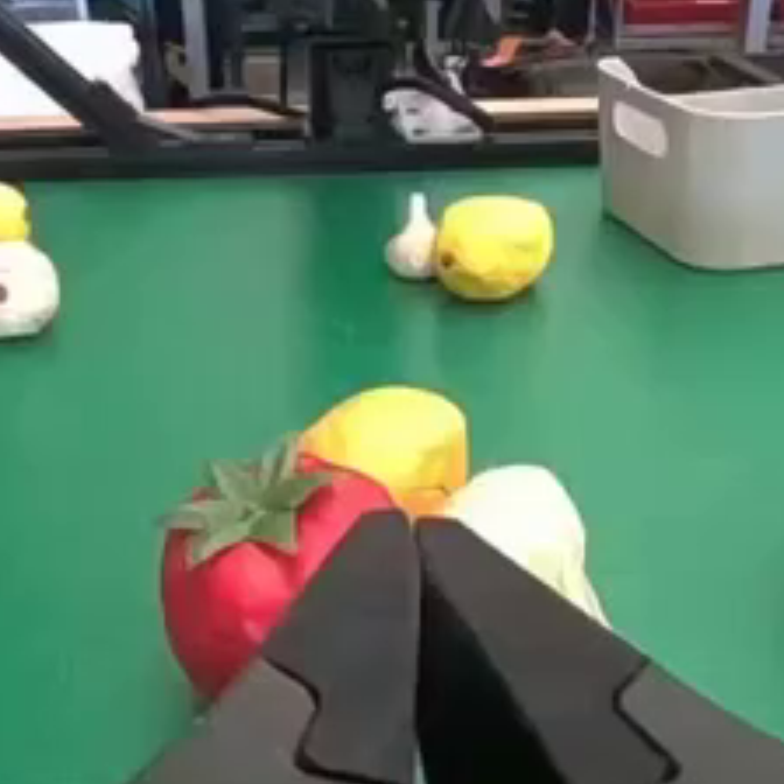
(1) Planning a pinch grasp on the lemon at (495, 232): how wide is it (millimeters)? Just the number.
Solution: 54
